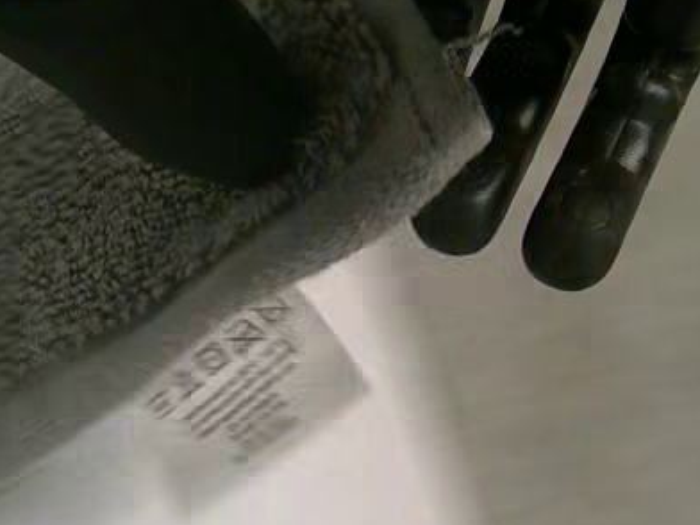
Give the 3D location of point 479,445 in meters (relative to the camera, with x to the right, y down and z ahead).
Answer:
(0.119, 0.169, 0.646)

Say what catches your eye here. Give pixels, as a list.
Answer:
- white care label (247,386)

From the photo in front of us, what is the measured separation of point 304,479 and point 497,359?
0.812 ft

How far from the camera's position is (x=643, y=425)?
0.572 meters

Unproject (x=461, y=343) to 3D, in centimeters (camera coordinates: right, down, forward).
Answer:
(10.3, 7.5, 64.7)

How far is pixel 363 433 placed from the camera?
53.0 centimetres

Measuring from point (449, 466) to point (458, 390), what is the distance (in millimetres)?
70

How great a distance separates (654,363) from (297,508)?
12.41 inches

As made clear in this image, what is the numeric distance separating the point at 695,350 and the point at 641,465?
107 millimetres

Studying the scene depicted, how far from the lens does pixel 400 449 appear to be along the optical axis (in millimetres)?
569

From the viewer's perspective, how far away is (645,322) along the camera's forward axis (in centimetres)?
56.4

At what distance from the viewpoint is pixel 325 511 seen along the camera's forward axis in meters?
0.462

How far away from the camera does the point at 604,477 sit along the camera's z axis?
1.942 feet

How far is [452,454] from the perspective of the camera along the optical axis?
2.108ft

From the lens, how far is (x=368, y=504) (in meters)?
0.508
